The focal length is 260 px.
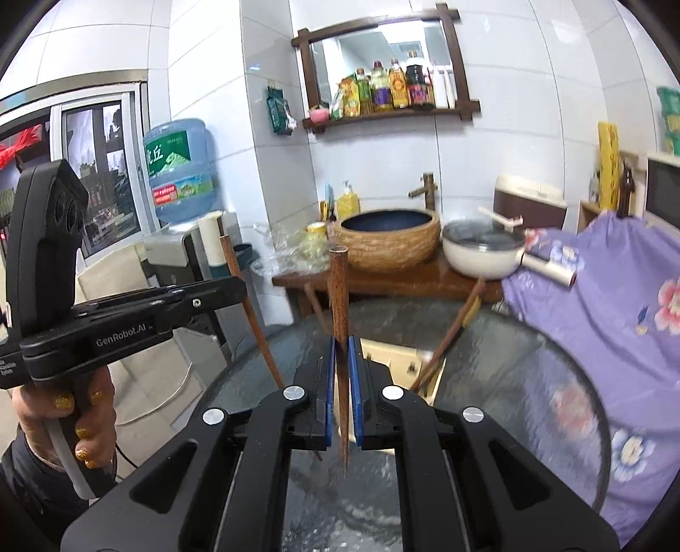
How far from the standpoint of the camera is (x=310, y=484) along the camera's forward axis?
0.912ft

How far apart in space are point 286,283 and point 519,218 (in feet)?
2.704

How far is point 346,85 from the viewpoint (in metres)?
0.884

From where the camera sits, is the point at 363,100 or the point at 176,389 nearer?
the point at 363,100

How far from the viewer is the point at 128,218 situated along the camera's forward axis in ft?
2.734

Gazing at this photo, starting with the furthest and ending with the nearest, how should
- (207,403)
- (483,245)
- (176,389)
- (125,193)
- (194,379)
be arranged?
(194,379) → (176,389) → (125,193) → (483,245) → (207,403)

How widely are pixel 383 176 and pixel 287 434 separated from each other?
3.770 ft

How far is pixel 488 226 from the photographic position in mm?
747

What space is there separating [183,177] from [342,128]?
710 millimetres

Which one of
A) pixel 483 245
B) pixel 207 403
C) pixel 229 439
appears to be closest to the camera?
pixel 229 439

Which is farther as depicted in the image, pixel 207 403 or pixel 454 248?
pixel 454 248

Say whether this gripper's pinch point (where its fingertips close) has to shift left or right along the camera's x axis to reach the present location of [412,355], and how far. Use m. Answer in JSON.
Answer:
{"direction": "right", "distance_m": 0.086}

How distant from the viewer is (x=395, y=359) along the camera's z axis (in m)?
0.313

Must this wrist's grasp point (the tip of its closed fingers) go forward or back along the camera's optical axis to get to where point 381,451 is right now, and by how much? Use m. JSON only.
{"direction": "forward", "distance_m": 0.187}

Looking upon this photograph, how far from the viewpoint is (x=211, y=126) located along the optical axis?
2.711ft

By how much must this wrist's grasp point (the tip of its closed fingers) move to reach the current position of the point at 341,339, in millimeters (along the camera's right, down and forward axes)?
(-1, -6, -10)

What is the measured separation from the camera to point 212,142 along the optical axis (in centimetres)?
85.9

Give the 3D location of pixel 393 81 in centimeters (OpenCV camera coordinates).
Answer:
(21.1, -75.7, 80.7)

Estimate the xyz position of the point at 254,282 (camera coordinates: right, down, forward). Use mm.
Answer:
(-371, 37, 1094)

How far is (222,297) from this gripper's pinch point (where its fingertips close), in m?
0.080

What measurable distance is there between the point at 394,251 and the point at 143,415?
50.15 inches

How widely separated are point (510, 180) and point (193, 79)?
1333 mm

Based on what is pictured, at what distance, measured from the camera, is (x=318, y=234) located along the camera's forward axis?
102.7 cm

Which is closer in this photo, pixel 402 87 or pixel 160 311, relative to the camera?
pixel 160 311

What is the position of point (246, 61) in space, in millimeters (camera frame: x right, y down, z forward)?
(-341, -775, 672)

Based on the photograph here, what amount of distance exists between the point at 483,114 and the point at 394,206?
0.591 metres

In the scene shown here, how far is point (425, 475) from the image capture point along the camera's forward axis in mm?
44
